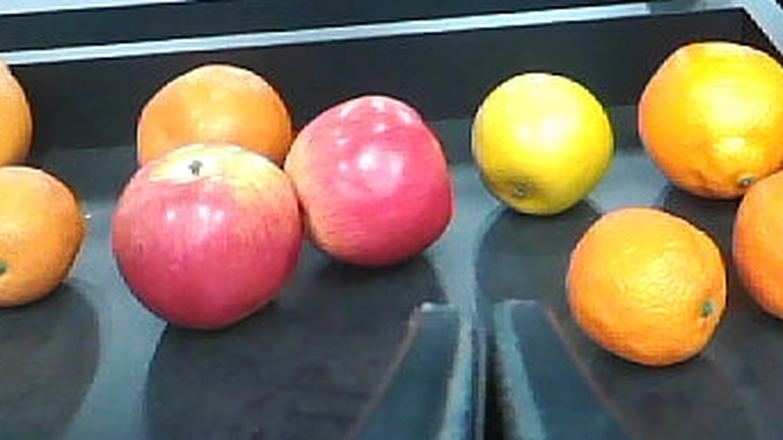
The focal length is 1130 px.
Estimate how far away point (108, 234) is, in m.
0.707
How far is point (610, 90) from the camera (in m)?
0.828
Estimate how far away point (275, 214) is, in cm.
59.8
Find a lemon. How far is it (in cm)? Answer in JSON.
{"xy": [541, 131], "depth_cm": 65.6}
